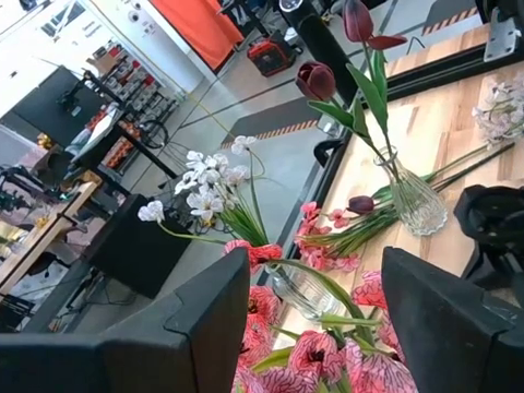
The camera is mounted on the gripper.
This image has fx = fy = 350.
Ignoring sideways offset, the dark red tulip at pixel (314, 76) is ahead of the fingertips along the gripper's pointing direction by 24.0 cm.
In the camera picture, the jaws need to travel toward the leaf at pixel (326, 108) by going up.
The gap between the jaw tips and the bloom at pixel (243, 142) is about 39.1 cm.
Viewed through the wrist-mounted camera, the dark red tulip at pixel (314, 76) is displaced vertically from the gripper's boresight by 5.1 cm up.
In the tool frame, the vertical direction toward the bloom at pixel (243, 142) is down.
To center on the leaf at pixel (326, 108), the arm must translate right.
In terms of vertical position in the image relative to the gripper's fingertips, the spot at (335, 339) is further down.
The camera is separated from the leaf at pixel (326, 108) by 37.3 cm.
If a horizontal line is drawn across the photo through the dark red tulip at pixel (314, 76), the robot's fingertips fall below it.
